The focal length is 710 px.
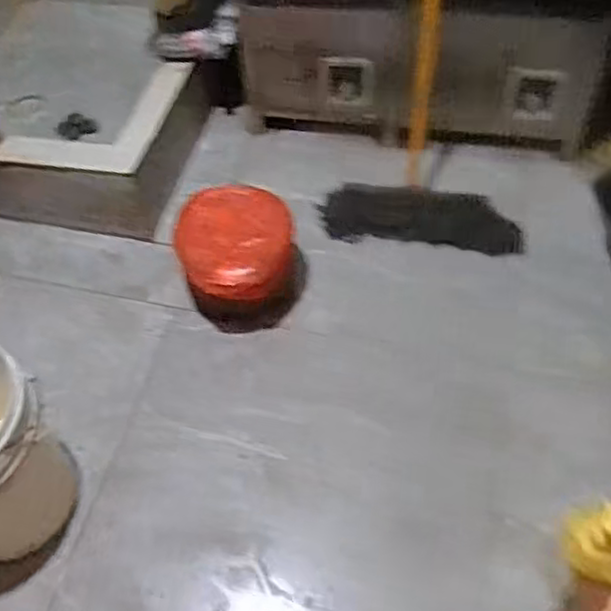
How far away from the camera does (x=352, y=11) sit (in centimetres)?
223.2

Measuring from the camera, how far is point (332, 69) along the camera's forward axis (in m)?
2.263

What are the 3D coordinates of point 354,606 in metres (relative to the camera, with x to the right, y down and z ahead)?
(0.101, 0.622, 1.472)

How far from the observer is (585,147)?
2133mm

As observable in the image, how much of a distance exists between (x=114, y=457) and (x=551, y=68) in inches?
59.35

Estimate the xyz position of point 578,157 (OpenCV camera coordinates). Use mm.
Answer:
(798, -434, 2123)

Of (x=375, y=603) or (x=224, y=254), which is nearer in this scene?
(x=375, y=603)

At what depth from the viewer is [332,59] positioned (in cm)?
223.8

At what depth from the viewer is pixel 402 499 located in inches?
63.08

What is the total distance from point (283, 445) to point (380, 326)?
418 millimetres

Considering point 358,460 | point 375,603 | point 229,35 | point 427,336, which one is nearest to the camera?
point 375,603

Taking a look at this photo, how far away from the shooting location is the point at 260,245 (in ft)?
5.895

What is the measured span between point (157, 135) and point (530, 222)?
1.124m

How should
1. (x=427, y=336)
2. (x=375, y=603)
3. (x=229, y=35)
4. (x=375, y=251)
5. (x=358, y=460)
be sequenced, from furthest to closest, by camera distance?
(x=229, y=35) → (x=375, y=251) → (x=427, y=336) → (x=358, y=460) → (x=375, y=603)

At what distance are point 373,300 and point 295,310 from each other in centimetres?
20.9

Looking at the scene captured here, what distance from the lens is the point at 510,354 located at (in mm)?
1747

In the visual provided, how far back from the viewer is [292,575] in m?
1.477

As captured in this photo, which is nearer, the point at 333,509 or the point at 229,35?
the point at 333,509

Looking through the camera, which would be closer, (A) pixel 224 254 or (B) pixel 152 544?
(B) pixel 152 544

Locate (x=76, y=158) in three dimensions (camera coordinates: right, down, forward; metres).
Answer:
(-0.685, -0.440, 2.082)

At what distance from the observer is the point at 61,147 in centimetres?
210.3

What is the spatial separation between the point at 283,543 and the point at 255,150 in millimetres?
1428

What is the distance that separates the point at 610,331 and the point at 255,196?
37.19 inches
